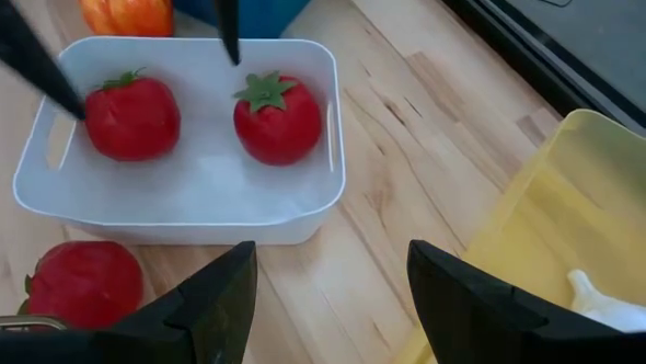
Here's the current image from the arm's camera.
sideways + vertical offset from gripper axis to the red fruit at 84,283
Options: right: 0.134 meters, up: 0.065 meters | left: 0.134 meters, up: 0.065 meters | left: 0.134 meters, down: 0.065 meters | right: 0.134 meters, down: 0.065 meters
left: 0.134 meters, down: 0.065 meters

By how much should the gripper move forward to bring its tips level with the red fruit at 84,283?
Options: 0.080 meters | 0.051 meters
0.080 meters

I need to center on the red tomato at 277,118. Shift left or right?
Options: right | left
left

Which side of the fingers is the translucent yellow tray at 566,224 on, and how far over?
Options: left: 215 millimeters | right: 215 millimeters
right: 215 millimeters

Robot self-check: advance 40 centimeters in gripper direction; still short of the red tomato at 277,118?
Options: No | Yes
No

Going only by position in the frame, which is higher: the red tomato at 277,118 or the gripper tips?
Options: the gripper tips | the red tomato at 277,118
the red tomato at 277,118

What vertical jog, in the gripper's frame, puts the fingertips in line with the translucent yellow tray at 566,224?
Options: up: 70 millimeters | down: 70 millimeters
down: 70 millimeters

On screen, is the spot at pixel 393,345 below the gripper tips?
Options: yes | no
yes

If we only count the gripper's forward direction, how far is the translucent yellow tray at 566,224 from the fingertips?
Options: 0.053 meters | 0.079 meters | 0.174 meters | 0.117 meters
0.174 meters

